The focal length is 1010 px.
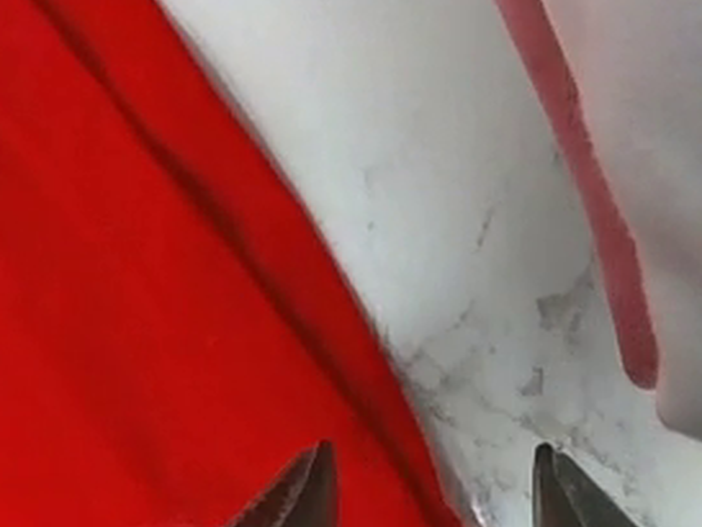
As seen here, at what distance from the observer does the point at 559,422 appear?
0.507 ft

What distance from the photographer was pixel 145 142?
0.537 feet

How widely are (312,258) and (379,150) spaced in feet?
0.066

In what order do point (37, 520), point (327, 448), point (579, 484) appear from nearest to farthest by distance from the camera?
point (579, 484) → point (327, 448) → point (37, 520)

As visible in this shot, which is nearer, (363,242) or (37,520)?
(363,242)

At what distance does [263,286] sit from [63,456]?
1.97 inches

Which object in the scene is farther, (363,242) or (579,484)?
(363,242)

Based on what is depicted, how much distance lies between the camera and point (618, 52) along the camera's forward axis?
0.209 ft

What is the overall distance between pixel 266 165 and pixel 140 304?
32 millimetres

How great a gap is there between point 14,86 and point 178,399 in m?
0.057

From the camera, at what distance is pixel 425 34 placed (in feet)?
0.489

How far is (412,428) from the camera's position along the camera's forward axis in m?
0.161

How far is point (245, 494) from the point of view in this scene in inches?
6.69

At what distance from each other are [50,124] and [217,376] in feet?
0.158

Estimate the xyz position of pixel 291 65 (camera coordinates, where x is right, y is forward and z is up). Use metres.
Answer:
(-0.009, 0.156, 0.030)

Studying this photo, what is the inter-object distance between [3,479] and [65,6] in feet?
0.273

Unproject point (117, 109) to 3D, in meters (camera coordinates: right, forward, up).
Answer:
(-0.036, 0.163, 0.024)

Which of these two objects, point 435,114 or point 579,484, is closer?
point 579,484

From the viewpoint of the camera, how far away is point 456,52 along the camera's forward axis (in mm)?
148

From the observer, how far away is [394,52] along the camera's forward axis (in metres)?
0.151

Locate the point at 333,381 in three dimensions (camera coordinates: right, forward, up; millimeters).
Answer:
(-3, 162, -19)

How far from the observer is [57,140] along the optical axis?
16.7 cm

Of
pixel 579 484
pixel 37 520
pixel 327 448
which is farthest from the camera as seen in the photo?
pixel 37 520
